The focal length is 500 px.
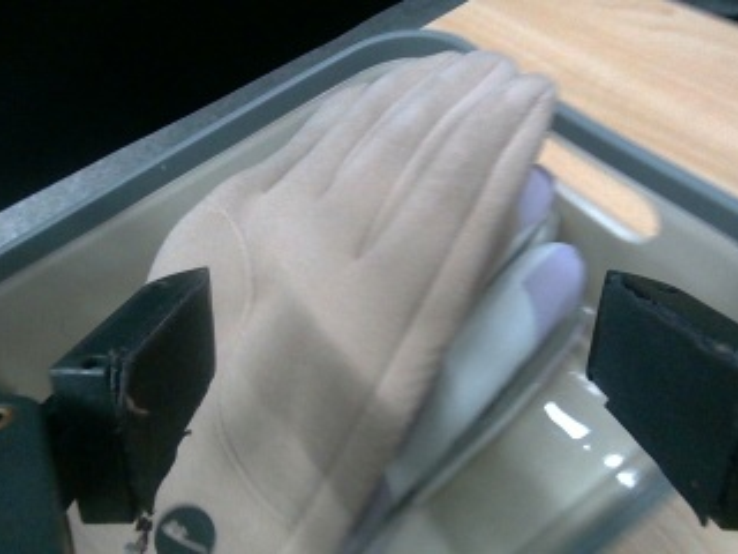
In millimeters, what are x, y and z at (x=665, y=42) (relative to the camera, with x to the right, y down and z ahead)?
(186, -148, 320)

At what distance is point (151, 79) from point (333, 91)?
0.824 m

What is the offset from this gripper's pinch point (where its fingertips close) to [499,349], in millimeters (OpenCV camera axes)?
(34, 16, 40)

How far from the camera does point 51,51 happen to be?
78.5cm

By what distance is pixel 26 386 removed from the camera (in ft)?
0.709

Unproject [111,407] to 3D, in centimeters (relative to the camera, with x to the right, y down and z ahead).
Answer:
(-3.2, 1.6, 6.2)

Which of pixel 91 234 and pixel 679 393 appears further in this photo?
pixel 91 234

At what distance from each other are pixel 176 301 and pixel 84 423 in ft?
0.079

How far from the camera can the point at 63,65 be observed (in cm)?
80.8

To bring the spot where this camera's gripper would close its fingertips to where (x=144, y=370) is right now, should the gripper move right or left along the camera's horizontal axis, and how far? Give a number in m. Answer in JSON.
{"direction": "left", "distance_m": 0.036}

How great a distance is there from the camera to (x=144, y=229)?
0.210 metres

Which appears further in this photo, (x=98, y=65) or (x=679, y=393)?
(x=98, y=65)

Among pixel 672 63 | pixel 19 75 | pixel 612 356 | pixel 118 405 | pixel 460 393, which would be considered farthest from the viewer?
pixel 19 75

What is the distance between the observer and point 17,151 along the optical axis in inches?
34.31

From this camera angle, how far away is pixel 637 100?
29.6 cm

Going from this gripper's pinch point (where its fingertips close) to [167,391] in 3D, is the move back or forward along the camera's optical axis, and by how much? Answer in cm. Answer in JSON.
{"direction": "back", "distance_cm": 3.7}

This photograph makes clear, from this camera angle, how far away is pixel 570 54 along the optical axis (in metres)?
0.328

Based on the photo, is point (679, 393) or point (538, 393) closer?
point (679, 393)

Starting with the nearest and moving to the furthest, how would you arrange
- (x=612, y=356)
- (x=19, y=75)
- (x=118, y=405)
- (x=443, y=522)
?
(x=118, y=405) < (x=612, y=356) < (x=443, y=522) < (x=19, y=75)

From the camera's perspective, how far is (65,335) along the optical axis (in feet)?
0.706

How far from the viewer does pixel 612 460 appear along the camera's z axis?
19.2 cm

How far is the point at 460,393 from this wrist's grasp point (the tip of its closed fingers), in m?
0.051

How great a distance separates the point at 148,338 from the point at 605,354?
77mm

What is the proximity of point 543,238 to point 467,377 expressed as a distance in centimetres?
5.7

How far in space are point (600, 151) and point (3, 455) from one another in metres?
0.180

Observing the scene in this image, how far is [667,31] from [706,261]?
0.242 meters

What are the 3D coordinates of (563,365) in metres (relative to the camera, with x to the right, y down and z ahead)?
(0.081, 0.037, 0.213)
